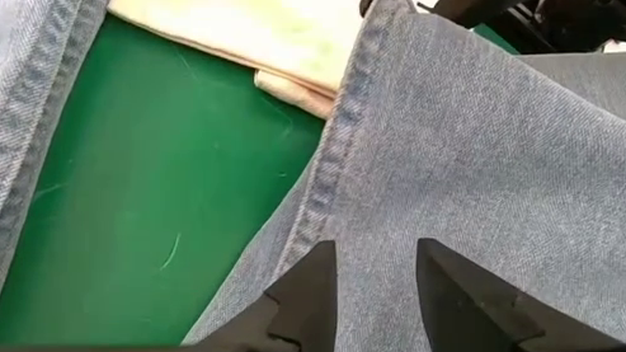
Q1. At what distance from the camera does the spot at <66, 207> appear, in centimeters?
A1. About 16.2 centimeters

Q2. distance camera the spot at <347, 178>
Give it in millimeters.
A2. About 146 millimeters

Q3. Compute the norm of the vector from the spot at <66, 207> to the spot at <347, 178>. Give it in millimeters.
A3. About 109 millimeters

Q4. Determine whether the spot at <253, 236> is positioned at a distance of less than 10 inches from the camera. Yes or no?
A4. Yes

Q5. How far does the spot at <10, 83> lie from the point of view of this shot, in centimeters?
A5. About 14.3 centimeters

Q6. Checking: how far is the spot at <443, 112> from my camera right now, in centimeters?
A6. About 14.5 centimeters

